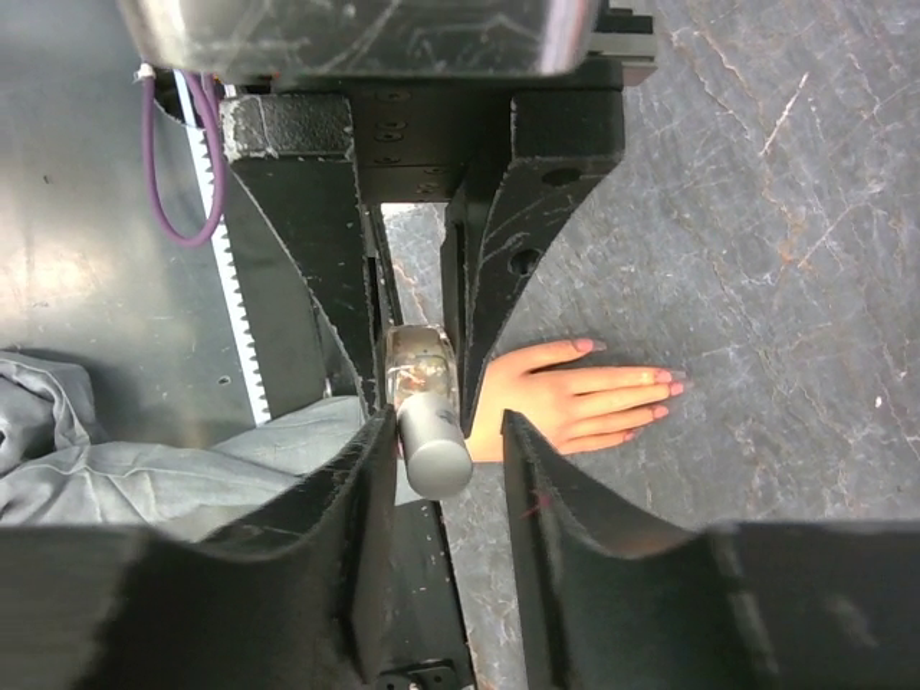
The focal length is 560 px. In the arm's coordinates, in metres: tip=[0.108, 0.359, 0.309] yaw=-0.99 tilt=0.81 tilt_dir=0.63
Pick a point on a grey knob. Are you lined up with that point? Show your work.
Grey knob: pixel (439, 463)
Going straight down, the gripper lands at: (450, 424)
Gap right in the image ≈ -0.001 m
Gap up in the image ≈ -0.005 m
Image right, in the arm's axes = (cos(yaw), sin(yaw)) = (cos(-0.99), sin(-0.99)) = (0.549, -0.836)
Image up, in the arm's axes = (-sin(yaw), cos(yaw)) = (0.836, 0.549)
Move = gap right × image right + gap up × image up = -0.001 × (0.549, -0.836) + (-0.005) × (0.836, 0.549) = (-0.005, -0.002) m
New position = tip + move = (0.108, 0.359) + (-0.005, -0.002) = (0.103, 0.357) m
Length of the move = √((-0.005)² + (-0.002)²) = 0.005 m
Lined up (within 0.02 m)? 0.005 < 0.02, so yes
